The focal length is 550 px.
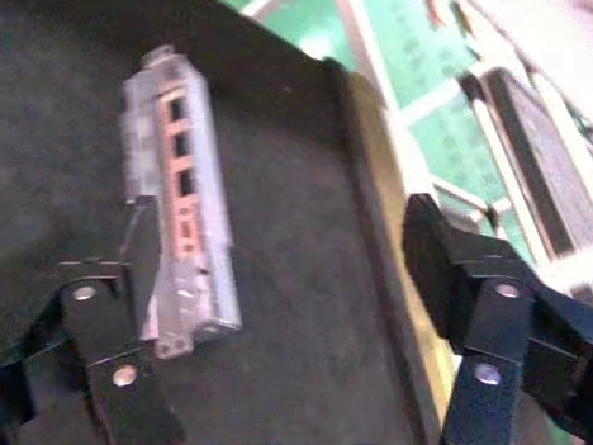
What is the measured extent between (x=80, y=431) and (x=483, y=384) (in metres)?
0.137

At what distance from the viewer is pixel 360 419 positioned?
284 mm

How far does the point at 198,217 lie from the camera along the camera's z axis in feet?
0.698

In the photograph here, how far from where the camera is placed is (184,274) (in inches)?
8.12

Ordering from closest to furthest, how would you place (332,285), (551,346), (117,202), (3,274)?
(551,346) → (3,274) → (117,202) → (332,285)

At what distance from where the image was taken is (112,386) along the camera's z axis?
90 millimetres

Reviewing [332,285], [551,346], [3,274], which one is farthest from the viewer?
[332,285]

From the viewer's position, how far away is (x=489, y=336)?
106 millimetres

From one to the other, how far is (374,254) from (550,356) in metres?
0.244

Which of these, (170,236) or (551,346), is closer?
(551,346)

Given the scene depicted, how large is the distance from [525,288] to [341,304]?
0.197 meters

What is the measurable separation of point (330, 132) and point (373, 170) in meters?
0.041

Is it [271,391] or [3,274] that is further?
[271,391]

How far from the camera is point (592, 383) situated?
10.7 cm

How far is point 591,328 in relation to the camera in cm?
11.0

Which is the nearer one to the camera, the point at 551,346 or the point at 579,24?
the point at 551,346

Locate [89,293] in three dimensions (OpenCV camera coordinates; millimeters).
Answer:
(-43, 15, 112)

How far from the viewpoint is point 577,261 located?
59.0cm

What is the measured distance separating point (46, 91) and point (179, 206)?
0.240 feet

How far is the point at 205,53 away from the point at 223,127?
5.1 cm

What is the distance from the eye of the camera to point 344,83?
0.423 metres

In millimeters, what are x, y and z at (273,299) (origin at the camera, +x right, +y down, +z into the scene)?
(-12, 38, 274)

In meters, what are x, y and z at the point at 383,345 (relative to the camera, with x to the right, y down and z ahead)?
(0.049, 0.071, 0.327)
